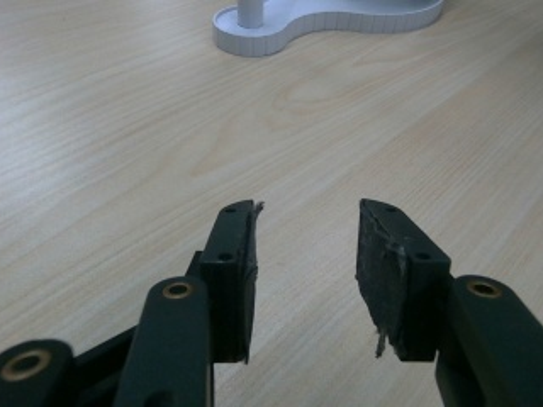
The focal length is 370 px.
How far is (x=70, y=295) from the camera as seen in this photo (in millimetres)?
148

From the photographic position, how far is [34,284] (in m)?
0.150

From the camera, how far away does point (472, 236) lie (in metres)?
0.175

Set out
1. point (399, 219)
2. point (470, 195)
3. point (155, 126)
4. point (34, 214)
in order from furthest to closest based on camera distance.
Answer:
point (155, 126), point (470, 195), point (34, 214), point (399, 219)

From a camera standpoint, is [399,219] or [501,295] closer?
[501,295]

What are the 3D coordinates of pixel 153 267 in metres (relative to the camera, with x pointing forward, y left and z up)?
(0.158, 0.050, -0.027)

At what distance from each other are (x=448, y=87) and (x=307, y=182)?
5.74 inches

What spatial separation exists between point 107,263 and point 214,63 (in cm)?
17.0

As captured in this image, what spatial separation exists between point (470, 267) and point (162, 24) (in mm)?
289

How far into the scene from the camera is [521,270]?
164mm

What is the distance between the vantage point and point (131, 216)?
0.175 meters

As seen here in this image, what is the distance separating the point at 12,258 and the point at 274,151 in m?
0.134

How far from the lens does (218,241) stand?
0.081 m

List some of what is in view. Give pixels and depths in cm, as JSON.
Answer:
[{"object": "white stand", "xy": [326, 21], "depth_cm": 30.3}]

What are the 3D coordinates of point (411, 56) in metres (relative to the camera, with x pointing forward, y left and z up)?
(0.287, -0.110, 0.116)

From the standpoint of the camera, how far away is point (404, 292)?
0.073m

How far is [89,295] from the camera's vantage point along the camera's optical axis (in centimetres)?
14.8

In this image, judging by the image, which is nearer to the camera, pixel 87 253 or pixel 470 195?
pixel 87 253
